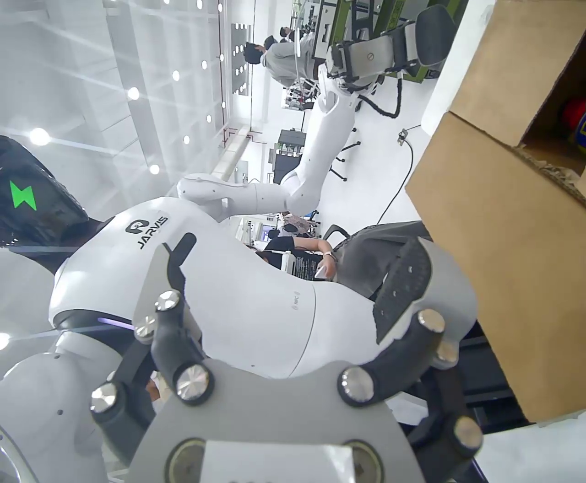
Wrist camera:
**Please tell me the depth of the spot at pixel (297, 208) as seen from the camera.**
I'd estimate 64.7cm.

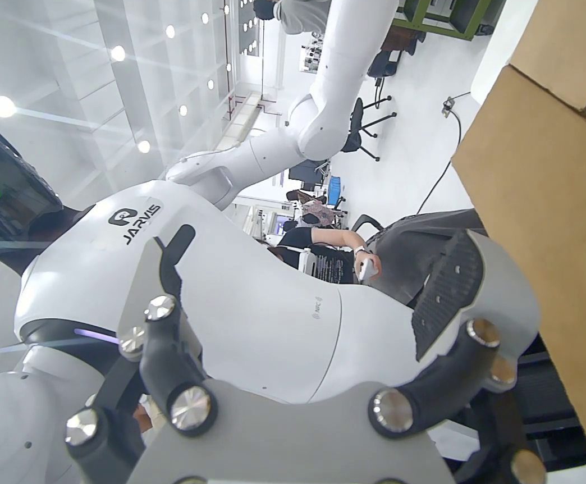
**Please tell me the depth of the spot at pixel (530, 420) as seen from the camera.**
I'd estimate 56.2cm.

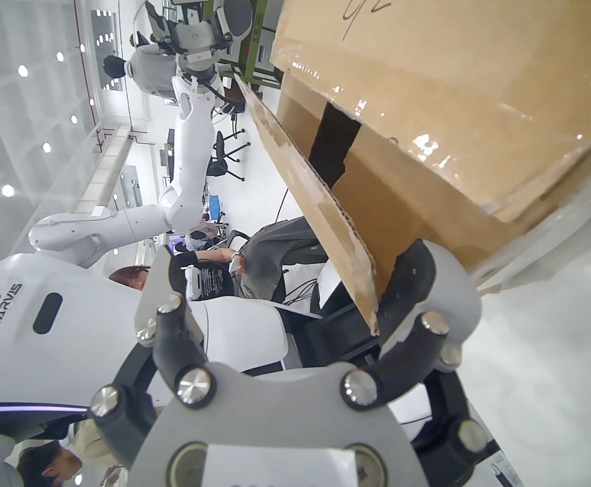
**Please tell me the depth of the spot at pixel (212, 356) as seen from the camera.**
I'd estimate 43.1cm.

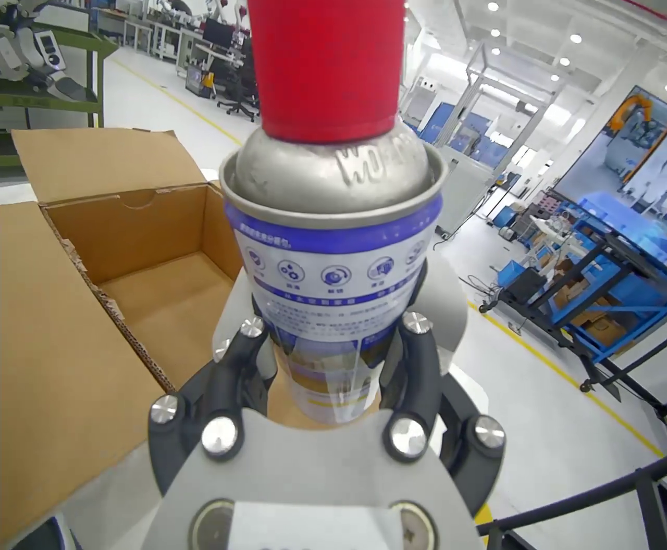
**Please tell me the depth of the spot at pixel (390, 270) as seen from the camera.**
I'd estimate 6.9cm.

